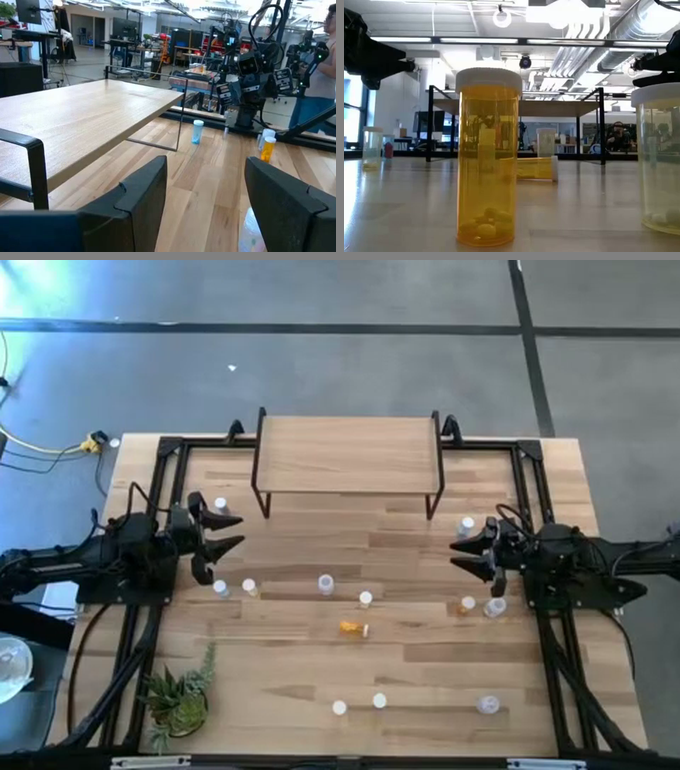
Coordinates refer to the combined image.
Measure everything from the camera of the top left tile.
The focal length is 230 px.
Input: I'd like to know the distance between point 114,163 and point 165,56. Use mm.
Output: 3828 mm.
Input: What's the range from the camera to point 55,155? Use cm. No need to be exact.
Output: 20 cm.
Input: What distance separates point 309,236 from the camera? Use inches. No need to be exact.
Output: 2 in.
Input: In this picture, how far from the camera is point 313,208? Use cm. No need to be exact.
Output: 6 cm.
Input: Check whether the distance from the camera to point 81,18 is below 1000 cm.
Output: Yes.
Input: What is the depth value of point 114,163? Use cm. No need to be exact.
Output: 48 cm.
